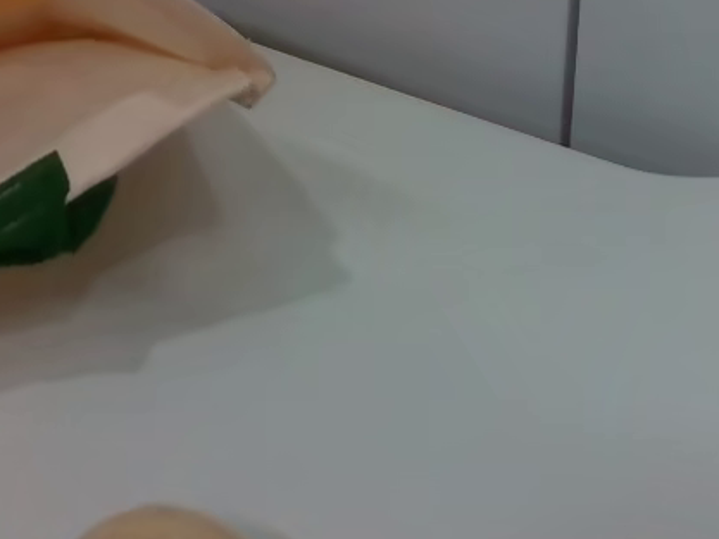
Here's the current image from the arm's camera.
Q: distance between the surface at x=706, y=198 and the surface at x=73, y=348?
231 mm
Q: distance between the surface at x=12, y=71 and the surface at x=62, y=331?
152 mm
Q: distance between the surface at x=90, y=185 and the surface at x=159, y=62?
99 mm
What's the depth of the surface at x=706, y=198 in this frame?
386 mm
